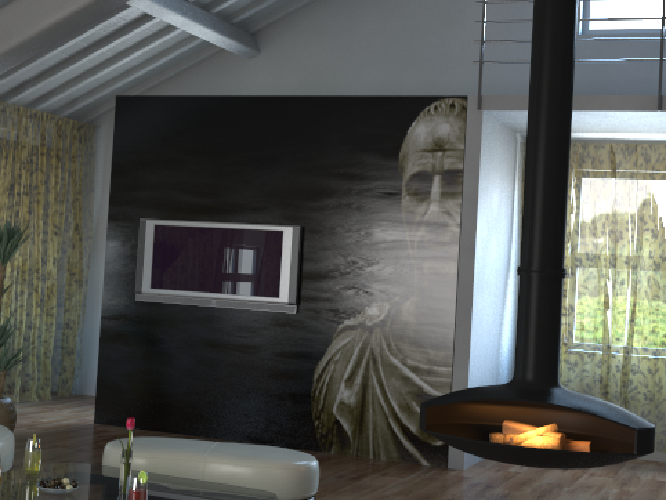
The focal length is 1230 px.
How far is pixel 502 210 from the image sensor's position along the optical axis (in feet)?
30.9

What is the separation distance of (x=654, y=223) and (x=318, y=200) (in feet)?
21.9

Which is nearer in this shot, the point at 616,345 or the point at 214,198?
the point at 214,198

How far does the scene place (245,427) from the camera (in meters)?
9.15

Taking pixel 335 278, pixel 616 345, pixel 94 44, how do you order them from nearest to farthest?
pixel 335 278 < pixel 94 44 < pixel 616 345

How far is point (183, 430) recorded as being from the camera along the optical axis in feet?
30.6

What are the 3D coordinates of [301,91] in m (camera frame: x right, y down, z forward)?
(-0.28, -1.41, 10.91)

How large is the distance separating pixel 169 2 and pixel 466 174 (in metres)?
2.69

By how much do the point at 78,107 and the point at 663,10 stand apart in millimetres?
5354

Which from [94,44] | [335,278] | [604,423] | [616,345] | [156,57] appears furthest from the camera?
[616,345]

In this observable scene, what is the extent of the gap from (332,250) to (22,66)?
3.03 meters

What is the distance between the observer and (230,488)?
217 inches

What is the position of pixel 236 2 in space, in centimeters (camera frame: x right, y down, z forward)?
(-82, -212, 1038)

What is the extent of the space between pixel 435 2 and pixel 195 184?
2.78 m

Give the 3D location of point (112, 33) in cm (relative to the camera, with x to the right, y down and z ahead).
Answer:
(-182, -179, 999)

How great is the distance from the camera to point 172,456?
20.1 feet

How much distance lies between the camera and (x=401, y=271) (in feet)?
28.9

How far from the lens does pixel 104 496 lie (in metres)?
5.09

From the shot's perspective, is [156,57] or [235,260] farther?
[156,57]

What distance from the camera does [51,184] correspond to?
21229 mm

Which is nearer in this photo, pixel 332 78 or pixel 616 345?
pixel 332 78

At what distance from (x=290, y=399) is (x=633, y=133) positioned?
3.28 meters

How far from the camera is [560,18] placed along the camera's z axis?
250 inches
